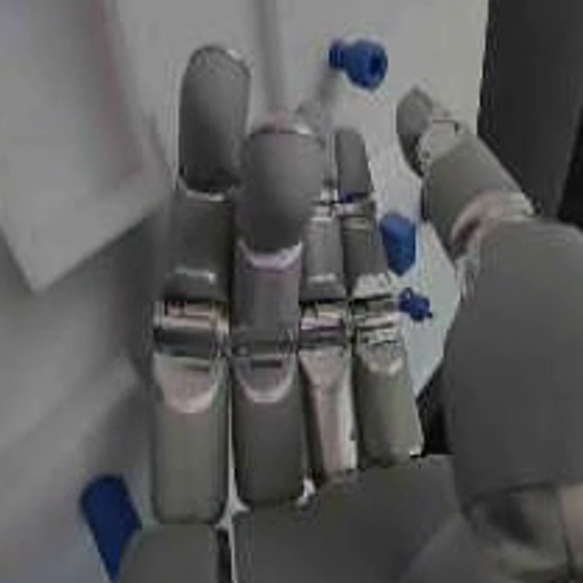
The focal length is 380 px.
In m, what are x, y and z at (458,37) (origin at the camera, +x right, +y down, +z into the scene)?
(0.093, -0.122, 0.186)

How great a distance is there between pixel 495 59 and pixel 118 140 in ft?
0.858

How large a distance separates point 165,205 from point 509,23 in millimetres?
269

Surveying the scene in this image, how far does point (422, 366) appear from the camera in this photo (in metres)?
0.349

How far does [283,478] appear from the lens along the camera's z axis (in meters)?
0.090

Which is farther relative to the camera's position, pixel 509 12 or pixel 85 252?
pixel 509 12

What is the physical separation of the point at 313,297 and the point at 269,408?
0.026 m

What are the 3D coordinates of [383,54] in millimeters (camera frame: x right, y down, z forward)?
(30, -68, 121)

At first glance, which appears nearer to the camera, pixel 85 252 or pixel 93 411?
pixel 85 252

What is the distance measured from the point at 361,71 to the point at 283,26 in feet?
0.101

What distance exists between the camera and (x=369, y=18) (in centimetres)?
13.8

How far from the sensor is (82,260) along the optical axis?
11.5 centimetres

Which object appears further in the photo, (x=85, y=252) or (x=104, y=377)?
(x=104, y=377)

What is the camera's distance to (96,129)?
101 millimetres

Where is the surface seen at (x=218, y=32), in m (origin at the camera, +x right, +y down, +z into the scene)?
(-0.027, -0.063, 0.110)

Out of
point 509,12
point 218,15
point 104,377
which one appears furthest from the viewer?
point 509,12

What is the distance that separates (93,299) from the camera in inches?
4.82

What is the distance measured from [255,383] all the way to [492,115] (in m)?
0.283

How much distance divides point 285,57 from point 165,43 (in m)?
0.045

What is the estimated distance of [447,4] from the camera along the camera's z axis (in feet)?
0.546

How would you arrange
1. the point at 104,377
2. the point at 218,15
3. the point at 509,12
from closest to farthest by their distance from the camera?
the point at 218,15 < the point at 104,377 < the point at 509,12

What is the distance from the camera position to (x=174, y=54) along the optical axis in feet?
0.343

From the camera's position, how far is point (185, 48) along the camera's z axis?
0.106 meters
